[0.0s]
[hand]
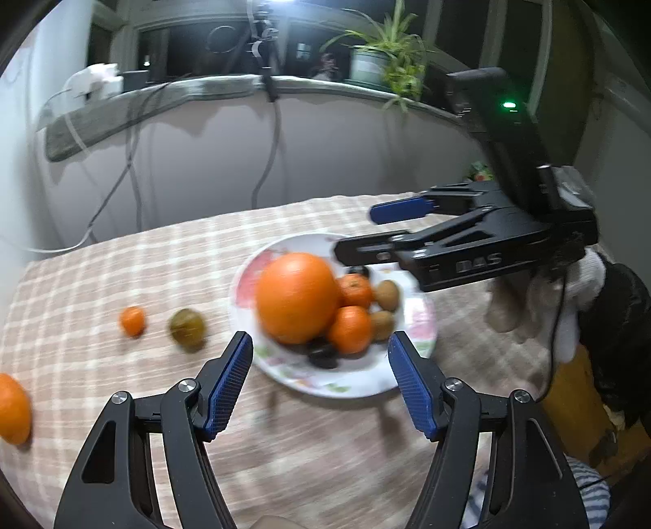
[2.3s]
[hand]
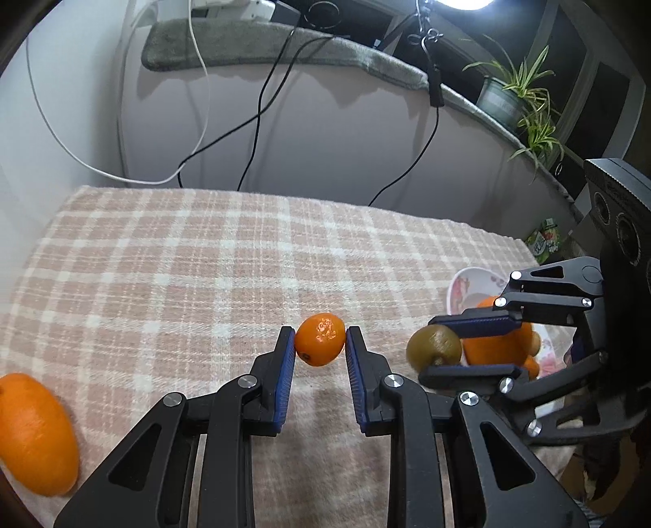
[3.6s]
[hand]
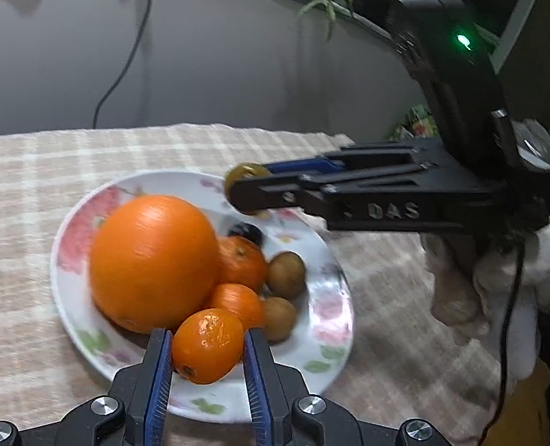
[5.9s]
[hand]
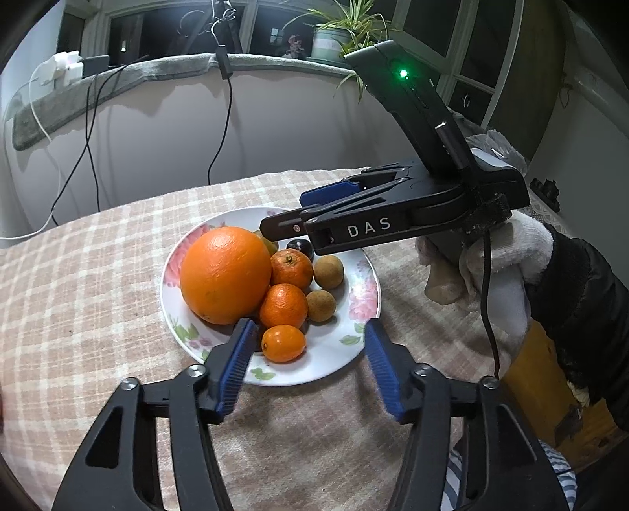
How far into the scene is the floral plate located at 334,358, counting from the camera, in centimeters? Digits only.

15.0

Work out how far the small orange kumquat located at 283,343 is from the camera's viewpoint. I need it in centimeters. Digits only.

14.3

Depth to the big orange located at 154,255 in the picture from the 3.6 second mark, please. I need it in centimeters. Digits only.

14.5

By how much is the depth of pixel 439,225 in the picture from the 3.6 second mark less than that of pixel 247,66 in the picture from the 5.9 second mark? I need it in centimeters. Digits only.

18.3

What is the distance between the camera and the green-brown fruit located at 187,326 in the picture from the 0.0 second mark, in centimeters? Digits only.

17.4

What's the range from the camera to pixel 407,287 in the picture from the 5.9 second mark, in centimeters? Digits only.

24.7

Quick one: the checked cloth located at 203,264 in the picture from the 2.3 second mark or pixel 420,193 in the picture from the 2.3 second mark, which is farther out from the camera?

pixel 420,193 in the picture from the 2.3 second mark

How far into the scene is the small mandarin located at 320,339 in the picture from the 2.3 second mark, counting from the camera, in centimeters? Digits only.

11.5

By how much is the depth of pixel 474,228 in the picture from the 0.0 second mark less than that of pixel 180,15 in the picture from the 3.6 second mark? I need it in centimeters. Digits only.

30.7

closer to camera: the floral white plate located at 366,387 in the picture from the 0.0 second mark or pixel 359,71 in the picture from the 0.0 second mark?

floral white plate located at 366,387 in the picture from the 0.0 second mark

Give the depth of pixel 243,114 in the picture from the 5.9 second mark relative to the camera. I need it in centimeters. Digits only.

39.8

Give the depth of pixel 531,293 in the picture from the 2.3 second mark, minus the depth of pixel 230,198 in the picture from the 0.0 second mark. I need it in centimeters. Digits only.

-36.0

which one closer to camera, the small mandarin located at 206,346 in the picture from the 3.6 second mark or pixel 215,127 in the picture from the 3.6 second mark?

small mandarin located at 206,346 in the picture from the 3.6 second mark

